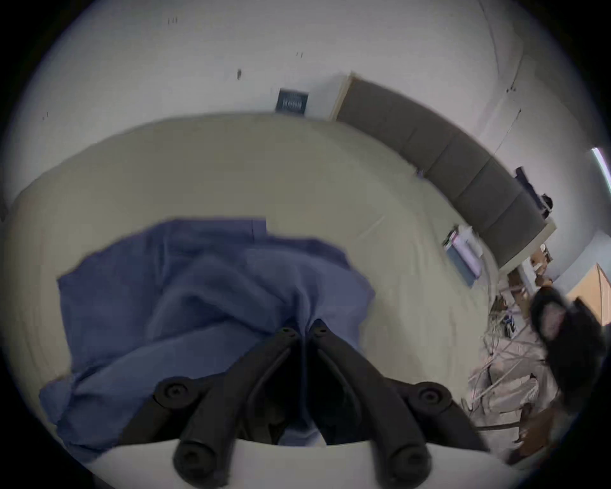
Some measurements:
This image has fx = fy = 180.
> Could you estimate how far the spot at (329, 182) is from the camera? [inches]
It's roughly 13.9 inches from the lens.
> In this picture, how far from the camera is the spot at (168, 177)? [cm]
Roughly 23.5 centimetres from the viewpoint.
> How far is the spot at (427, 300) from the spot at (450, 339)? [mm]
Straight line: 90 millimetres.
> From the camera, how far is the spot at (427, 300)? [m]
Roughly 0.250 metres from the viewpoint.
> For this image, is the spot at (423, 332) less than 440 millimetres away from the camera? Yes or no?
Yes
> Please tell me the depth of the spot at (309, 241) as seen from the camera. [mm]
The depth is 224 millimetres.
